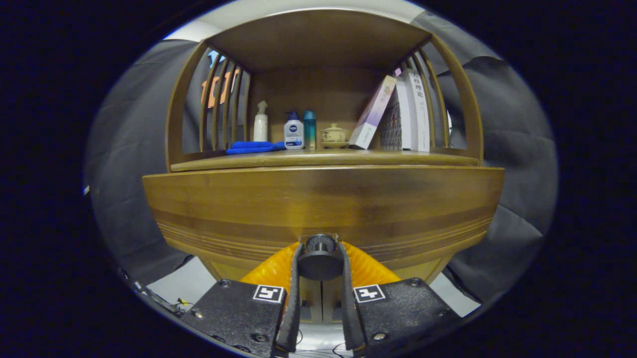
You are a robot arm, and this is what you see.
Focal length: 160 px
**Is it the lotion pump bottle near [293, 131] or the blue cloth near [254, 147] that's closer to the camera? Answer in a sentence.**
The blue cloth sits closer.

**The white spray bottle near [260, 122]: how much farther than the countertop near [323, 158] in m? Tell me briefly.**
0.309m, approximately.

**Any idea how far the small lidded cup near [334, 135] is from the point at [249, 199] in m? Answer in a sentence.**
It comes to 0.346m.

**Which of these two is further from the camera: the small lidded cup near [334, 135], the point at [249, 199]? Answer in a sentence.**
That would be the small lidded cup near [334, 135].

